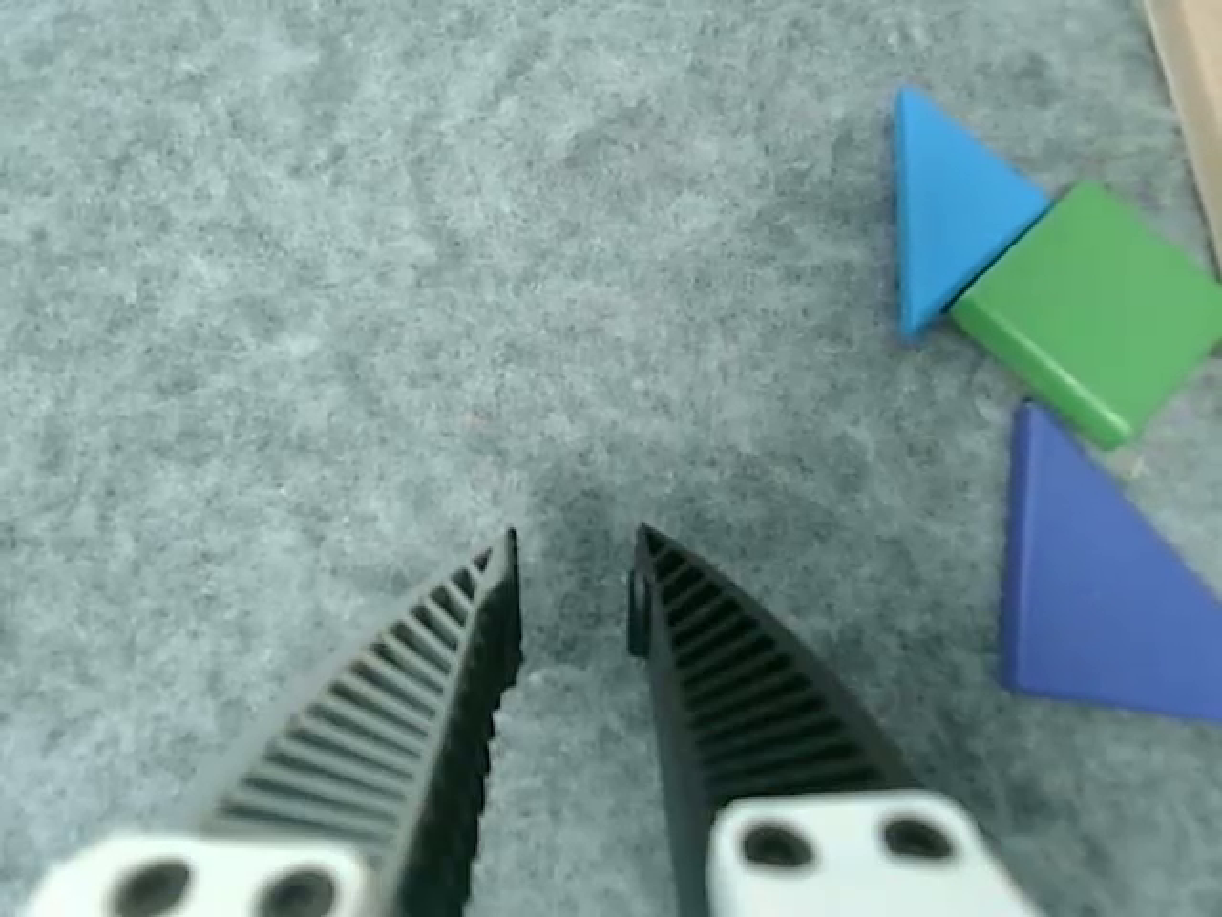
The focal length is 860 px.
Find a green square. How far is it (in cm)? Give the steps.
Position in the image: (1096, 310)
Endpoints: (1019, 241), (1180, 385)
Size in pixels = sqrt((1180 - 1019)^2 + (385 - 241)^2) = 216 px
Real size: about 3.5 cm
Distance from the camera = focal length * real size / size in pixels = 860 * 3.5 / 216 = 13.9 cm
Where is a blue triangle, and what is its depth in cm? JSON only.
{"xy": [1110, 621], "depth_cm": 13.6}
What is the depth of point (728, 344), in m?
0.158
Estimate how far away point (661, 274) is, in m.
0.162
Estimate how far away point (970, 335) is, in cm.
15.0
